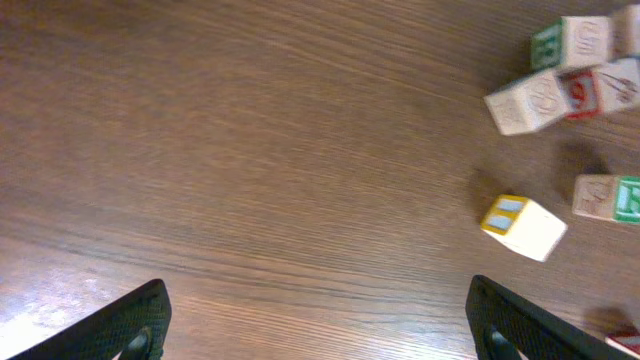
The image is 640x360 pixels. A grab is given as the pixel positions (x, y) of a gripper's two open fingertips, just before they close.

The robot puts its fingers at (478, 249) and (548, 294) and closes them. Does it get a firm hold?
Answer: No

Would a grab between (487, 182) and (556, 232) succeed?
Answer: Yes

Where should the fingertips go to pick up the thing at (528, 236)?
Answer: [[504, 267], [518, 180]]

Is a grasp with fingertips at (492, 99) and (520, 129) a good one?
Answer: No

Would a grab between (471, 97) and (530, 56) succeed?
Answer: No

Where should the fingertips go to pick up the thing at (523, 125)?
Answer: [[497, 63], [532, 150]]

